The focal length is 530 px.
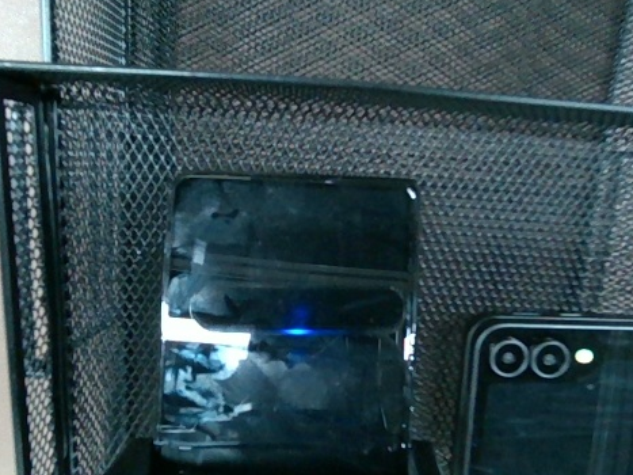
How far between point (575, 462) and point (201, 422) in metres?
0.123

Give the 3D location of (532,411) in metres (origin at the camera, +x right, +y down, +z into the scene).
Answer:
(0.070, 0.057, 0.166)

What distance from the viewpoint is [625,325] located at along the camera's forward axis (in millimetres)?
165

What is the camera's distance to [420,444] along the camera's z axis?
14.2 cm

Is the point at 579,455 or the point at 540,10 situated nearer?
the point at 579,455

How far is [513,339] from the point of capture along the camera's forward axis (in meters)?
0.163

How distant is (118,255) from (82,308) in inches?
1.32

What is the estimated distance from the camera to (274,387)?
141 millimetres

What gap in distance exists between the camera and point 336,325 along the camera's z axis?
14.3 centimetres

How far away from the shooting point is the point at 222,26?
277mm

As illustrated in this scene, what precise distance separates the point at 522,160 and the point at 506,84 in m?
0.042

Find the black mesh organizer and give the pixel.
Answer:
[357, 91]

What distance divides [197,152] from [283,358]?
161 millimetres

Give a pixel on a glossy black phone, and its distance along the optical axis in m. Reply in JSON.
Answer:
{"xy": [286, 337], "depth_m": 0.143}

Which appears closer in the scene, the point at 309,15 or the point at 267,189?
the point at 267,189

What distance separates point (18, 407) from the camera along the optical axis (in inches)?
5.91

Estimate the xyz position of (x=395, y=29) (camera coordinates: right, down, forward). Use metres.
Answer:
(0.041, -0.108, 0.280)

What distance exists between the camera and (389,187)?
0.148 metres
